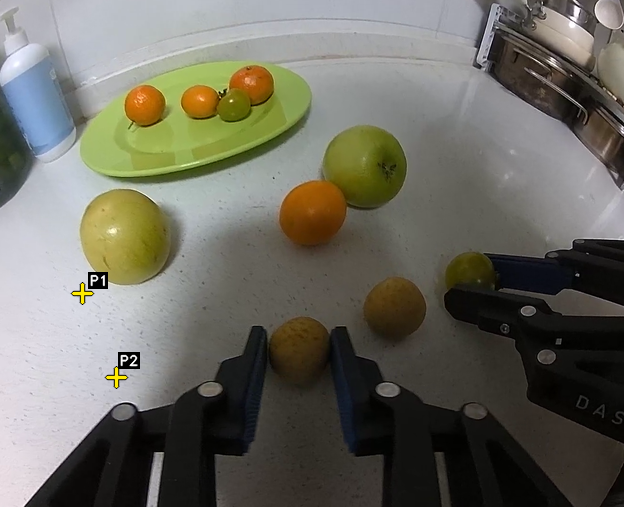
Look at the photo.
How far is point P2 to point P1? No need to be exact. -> Approx. 59 mm
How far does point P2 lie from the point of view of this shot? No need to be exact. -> Approx. 110 mm
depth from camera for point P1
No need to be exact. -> Approx. 133 mm
